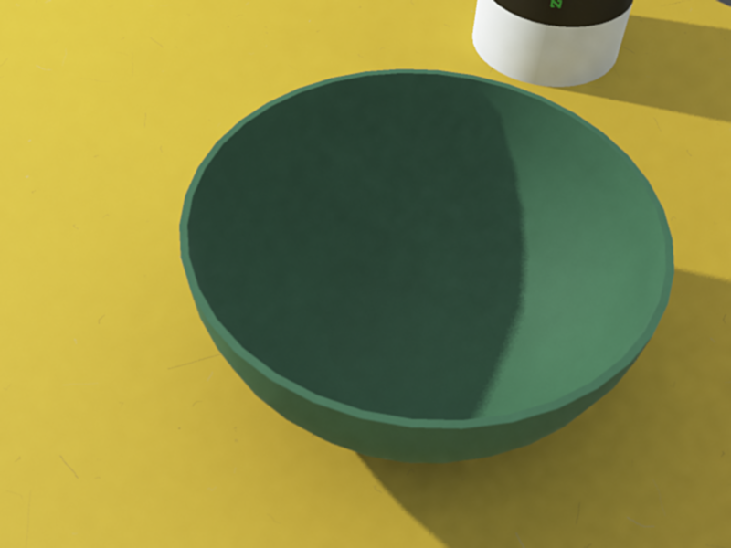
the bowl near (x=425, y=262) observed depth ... 42.8 centimeters
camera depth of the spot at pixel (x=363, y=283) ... 42.1 centimeters
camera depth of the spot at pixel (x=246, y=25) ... 55.9 centimeters
